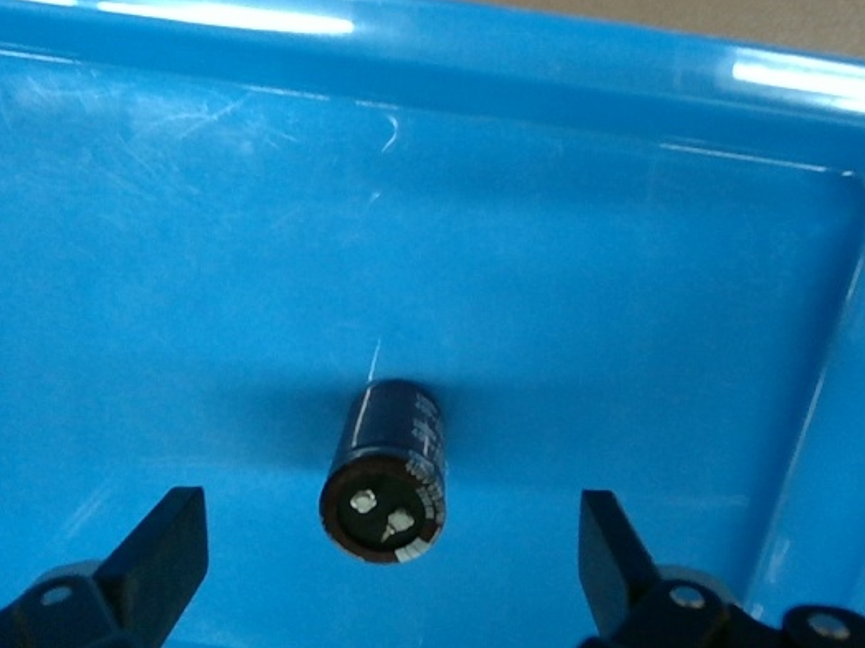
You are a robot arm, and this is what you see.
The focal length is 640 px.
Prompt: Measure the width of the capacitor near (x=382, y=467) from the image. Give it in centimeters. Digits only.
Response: 2.7

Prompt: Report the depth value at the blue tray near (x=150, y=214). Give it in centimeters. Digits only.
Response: 17.8

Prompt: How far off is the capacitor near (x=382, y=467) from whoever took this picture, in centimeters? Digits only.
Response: 14.7

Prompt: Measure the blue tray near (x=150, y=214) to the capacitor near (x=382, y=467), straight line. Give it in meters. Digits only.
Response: 0.097

